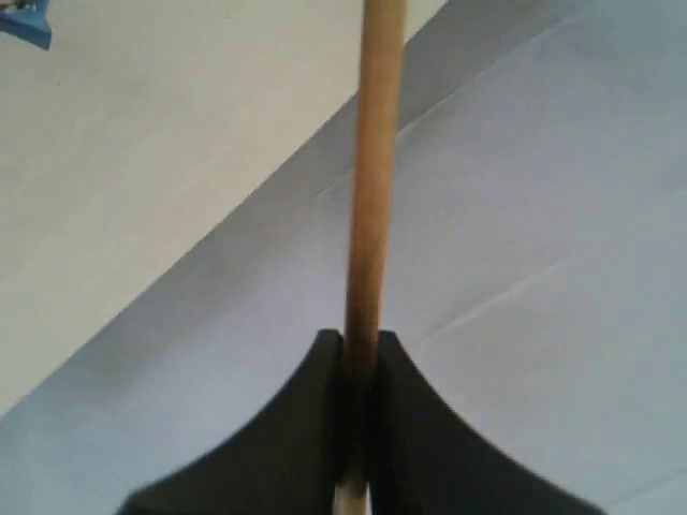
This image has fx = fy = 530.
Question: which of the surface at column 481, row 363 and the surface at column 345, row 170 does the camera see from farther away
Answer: the surface at column 345, row 170

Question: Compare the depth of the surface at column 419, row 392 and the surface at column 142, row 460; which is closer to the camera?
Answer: the surface at column 419, row 392

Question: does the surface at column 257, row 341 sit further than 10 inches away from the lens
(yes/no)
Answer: yes

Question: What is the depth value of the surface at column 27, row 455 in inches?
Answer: 33.7 inches

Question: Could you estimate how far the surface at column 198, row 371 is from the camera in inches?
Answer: 31.3 inches

